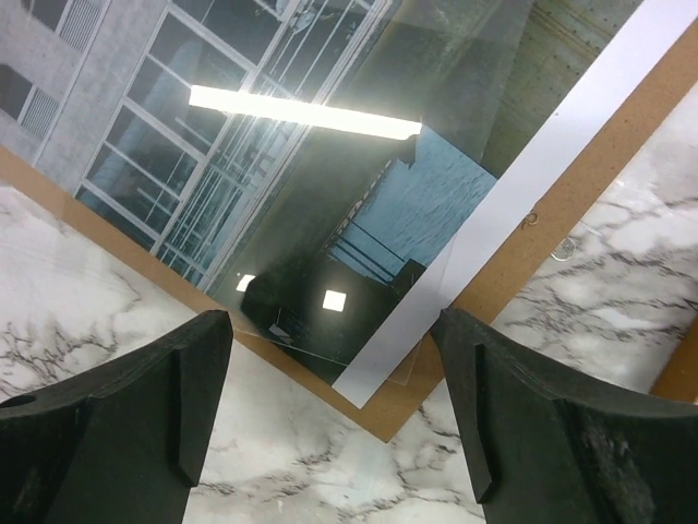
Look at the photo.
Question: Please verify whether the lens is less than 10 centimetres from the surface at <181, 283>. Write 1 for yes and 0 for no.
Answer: 0

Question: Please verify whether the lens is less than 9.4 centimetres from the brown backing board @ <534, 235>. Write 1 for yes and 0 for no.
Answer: 0

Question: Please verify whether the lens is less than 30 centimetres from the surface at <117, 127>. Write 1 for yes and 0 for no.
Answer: 1

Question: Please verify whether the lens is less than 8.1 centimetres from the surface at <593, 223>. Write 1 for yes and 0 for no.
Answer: 0

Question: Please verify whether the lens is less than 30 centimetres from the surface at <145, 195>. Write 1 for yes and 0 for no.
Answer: 1

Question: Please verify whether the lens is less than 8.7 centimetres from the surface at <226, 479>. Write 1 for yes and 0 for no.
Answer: 0

